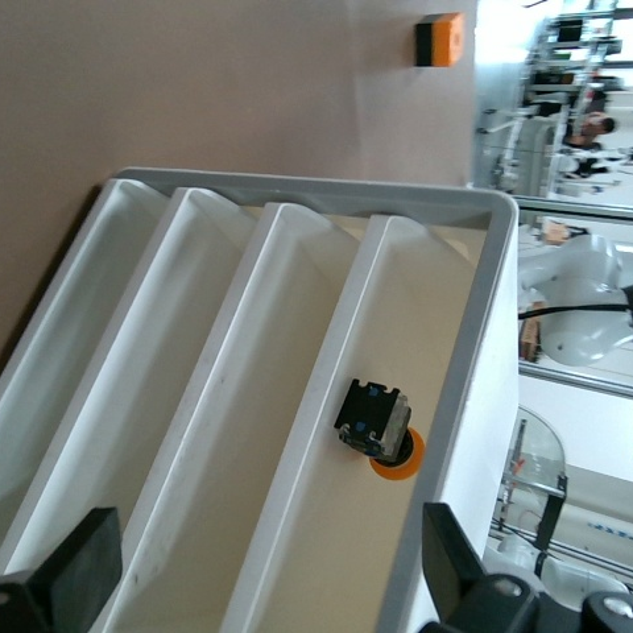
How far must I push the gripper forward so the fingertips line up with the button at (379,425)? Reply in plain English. I'd say 4.5 inches.
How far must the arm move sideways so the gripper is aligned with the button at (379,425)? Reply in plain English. Should be 2.0 inches to the right.
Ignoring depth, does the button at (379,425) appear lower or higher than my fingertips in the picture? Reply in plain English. The button at (379,425) is higher in the picture.
